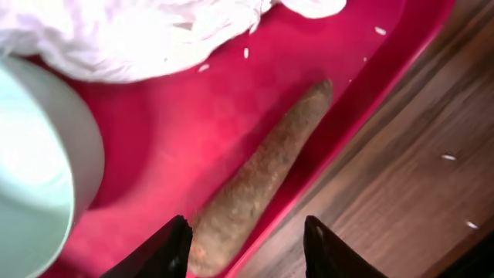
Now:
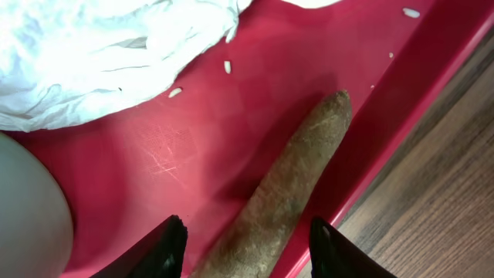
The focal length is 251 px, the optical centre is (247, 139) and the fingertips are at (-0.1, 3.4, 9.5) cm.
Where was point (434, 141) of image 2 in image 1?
[392, 129]
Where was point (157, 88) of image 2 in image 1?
[193, 60]
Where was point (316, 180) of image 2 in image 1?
[303, 142]
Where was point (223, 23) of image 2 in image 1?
[250, 19]
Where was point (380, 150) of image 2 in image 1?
[351, 124]
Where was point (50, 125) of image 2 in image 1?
[107, 79]
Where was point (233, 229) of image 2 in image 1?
[237, 176]
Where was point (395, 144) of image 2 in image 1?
[362, 120]
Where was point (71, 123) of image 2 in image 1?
[123, 79]
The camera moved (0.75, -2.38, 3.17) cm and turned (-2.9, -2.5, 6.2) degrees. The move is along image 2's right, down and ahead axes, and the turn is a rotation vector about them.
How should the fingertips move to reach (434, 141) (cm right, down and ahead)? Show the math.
In image 1: (392, 129)
Lens distortion: small
Without the rotation = (392, 129) rotated by (2.9, 2.5, -6.2) degrees = (405, 99)
Shift in y = 99 - 141 = -42 px
Pixels from centre = 99 - 139 = -40 px
Depth = (focal length * move down - pixels from centre * move ahead) / shift = (251 * (-2.38) - (-40) * 3.17) / (-42) = (-597.38 - (-126.8)) / (-42) = -470.58 / (-42) = 11.2 cm
Right of the camera ~ 8.5 cm
Down from the camera ~ 0.1 cm
Offset = (right, down, depth) - fingertips = (8.5, 0.1, 11.2) - (-0.1, 3.4, 9.5) = (8.6, -3.3, 1.7) cm
Is that point where the fingertips would close? no
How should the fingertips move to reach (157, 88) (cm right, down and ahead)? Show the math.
In image 1: (193, 60)
Lens distortion: small
Without the rotation = (193, 60) rotated by (2.9, 2.5, -6.2) degrees = (195, 52)
Shift in x = 195 - 157 = 38 px
Pixels from centre = 195 - 247 = -52 px
Depth = (focal length * move right - pixels from centre * move ahead) / shift = (251 * 0.75 - (-52) * 3.17) / 38 = (188.25 - (-164.84)) / 38 = 353.09 / 38 = 9.3 cm
Right of the camera = (x - centre x) * depth / focal length = (157 - 247) * 9.3 / 251 = -3.3 cm
Down from the camera = (y - centre y) * depth / focal length = (88 - 139) * 9.3 / 251 = -1.9 cm
Offset = (right, down, depth) - fingertips = (-3.3, -1.9, 9.3) - (-0.1, 3.4, 9.5) = (-3.2, -5.3, -0.2) cm
Is that point where the fingertips would close? no
